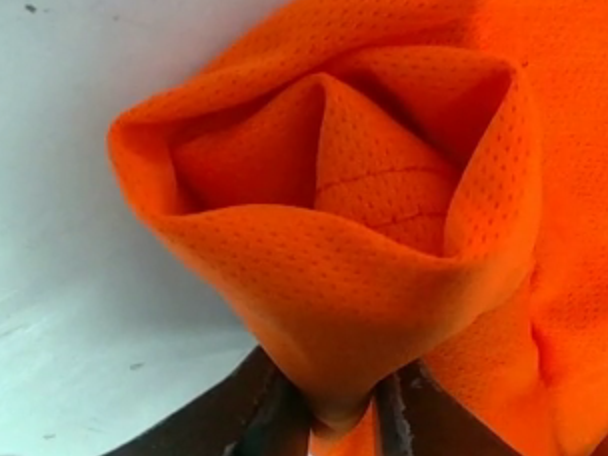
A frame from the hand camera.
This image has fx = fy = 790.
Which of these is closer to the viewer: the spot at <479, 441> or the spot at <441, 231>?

spot at <479, 441>

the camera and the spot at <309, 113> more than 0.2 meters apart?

no

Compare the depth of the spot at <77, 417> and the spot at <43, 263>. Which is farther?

spot at <77, 417>

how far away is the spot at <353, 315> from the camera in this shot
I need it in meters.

0.111

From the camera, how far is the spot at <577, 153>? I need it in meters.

0.134

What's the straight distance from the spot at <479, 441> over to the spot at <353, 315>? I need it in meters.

0.031

